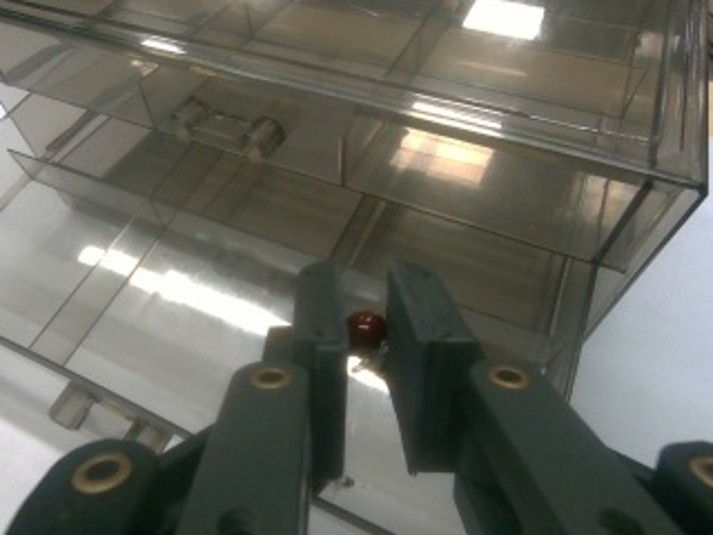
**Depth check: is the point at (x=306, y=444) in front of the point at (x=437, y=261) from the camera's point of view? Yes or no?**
Yes

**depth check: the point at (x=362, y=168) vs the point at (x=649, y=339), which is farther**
The point at (x=649, y=339)

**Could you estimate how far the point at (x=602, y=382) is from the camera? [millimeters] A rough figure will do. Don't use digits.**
One hundred ninety-one millimetres

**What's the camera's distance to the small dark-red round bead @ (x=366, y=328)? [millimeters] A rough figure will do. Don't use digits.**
Ninety-eight millimetres

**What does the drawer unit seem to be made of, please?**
It seems to be made of clear plastic, such as acrylic.

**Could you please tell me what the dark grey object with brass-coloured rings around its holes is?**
It is a robotic gripper with two fingers.

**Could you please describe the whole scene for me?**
A dark two-fingered gripper reaches toward a see-through drawer unit that stands on a pale surface. One of the drawers is pulled open, and a small, shiny, dark red round item can be seen between the gripper's fingers. Bright light reflects off the clear panels.

